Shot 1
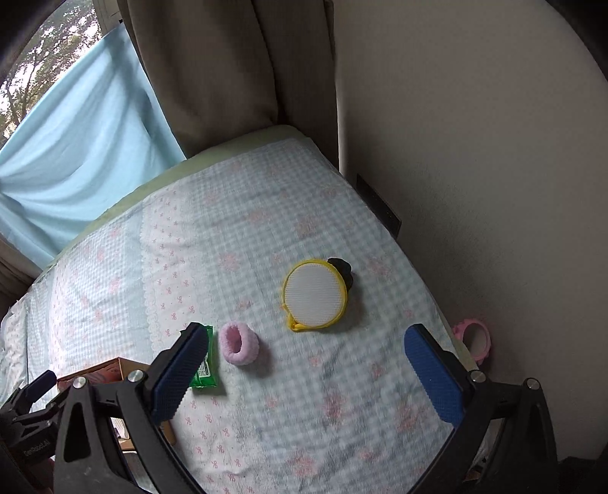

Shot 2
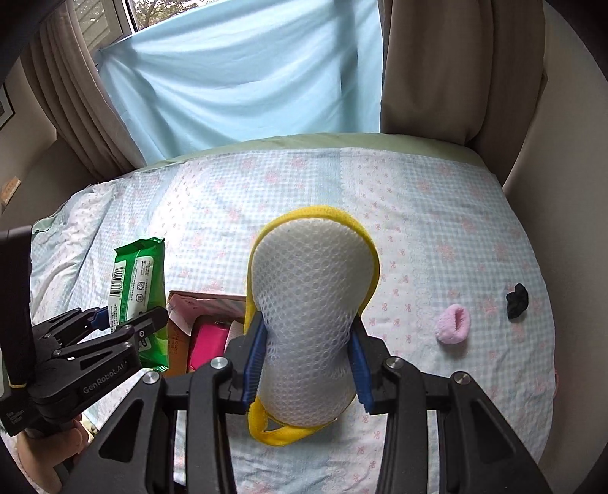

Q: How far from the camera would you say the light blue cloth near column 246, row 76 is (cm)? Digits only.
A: 70.8
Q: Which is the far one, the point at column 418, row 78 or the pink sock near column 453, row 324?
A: point at column 418, row 78
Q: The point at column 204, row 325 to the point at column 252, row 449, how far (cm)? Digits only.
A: 25.7
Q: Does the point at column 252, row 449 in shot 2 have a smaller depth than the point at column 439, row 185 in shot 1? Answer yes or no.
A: yes
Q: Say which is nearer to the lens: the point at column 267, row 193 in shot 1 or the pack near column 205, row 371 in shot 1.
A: pack near column 205, row 371 in shot 1
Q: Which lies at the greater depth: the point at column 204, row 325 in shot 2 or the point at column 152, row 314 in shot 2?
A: point at column 204, row 325 in shot 2
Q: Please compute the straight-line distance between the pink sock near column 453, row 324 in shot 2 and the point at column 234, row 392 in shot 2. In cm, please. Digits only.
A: 39.6
